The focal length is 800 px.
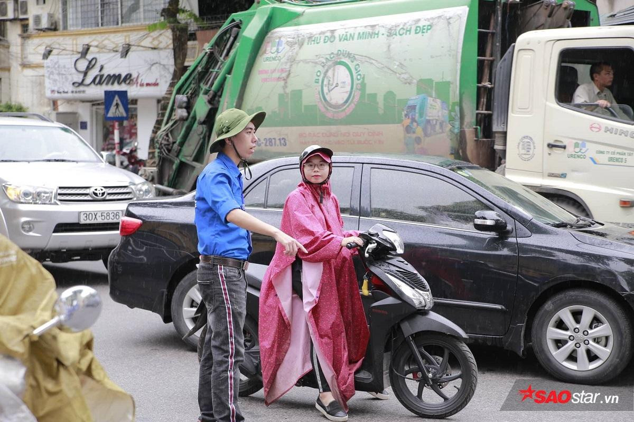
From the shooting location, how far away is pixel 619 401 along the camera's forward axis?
4879 mm

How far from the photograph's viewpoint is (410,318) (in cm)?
445

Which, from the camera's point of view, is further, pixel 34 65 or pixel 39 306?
pixel 34 65

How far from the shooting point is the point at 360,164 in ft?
18.9

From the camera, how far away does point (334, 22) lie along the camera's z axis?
9.77 m

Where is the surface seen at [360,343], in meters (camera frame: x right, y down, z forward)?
(0.24, 0.75, 4.55)

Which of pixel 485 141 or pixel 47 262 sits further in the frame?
pixel 47 262

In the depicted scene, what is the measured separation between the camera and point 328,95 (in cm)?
962

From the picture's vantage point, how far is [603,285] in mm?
5172

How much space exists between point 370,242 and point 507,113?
3897 mm

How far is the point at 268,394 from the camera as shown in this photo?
14.9 ft

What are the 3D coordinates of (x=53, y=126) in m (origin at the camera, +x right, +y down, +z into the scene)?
(-3.41, -1.09, 10.41)

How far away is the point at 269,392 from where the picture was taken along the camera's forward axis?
4.55 metres

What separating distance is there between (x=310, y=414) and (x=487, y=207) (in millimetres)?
1821

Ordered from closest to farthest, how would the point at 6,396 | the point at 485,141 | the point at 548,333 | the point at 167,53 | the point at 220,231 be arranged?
the point at 6,396 → the point at 220,231 → the point at 548,333 → the point at 485,141 → the point at 167,53

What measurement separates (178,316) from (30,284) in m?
3.68

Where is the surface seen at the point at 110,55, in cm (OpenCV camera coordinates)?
(-677, -511, 2631)

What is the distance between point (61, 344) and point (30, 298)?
0.66 ft

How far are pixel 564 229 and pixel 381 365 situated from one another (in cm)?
171

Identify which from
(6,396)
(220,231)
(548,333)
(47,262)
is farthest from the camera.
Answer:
(47,262)

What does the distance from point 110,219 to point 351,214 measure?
165 inches

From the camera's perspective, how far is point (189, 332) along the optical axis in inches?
182

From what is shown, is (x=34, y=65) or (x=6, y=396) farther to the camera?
(x=34, y=65)
